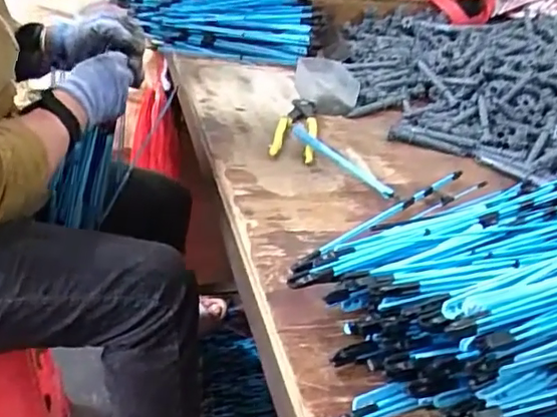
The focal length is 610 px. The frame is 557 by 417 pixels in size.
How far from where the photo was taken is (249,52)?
0.985m

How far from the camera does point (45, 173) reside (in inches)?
25.42

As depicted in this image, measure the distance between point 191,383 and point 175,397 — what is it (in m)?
0.030

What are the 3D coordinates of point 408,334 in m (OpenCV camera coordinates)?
(0.082, 0.079, 0.387)

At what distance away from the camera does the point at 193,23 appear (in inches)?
38.91

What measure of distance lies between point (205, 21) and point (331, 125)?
345mm

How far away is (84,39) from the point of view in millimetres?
823

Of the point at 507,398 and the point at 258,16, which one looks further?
the point at 258,16

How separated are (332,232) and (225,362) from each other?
3.002 ft

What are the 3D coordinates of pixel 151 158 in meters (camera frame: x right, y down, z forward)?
(-0.285, -0.111, 1.364)

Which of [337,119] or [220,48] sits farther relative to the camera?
[220,48]

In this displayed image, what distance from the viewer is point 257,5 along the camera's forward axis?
3.383 ft

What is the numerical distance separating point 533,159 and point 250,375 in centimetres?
83.5

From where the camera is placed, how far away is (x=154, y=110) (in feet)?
3.935

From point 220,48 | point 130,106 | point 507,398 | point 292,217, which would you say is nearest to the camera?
point 507,398

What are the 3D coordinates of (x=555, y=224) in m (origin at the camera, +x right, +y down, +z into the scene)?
(0.212, 0.012, 0.476)

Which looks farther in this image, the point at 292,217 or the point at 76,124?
the point at 76,124

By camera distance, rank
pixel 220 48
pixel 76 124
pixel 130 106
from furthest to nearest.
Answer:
pixel 130 106 > pixel 220 48 > pixel 76 124

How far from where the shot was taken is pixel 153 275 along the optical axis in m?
0.740

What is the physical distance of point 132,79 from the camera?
834mm

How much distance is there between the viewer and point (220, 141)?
0.699 m

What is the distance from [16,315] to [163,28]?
0.521 m

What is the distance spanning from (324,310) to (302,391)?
0.268 feet
